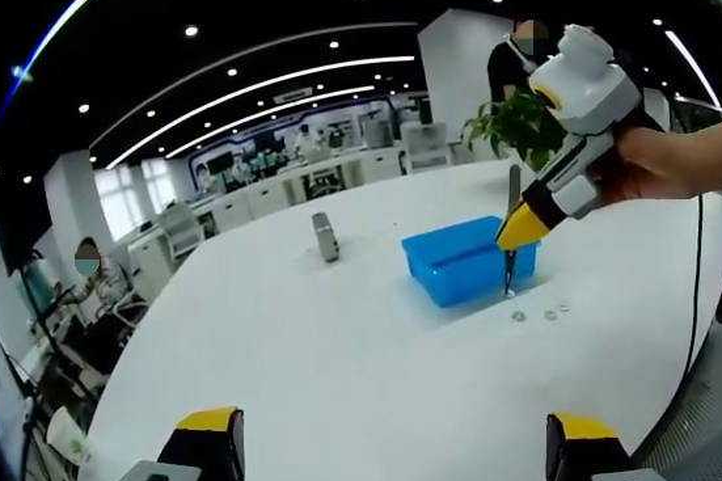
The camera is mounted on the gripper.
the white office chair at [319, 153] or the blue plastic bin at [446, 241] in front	the blue plastic bin
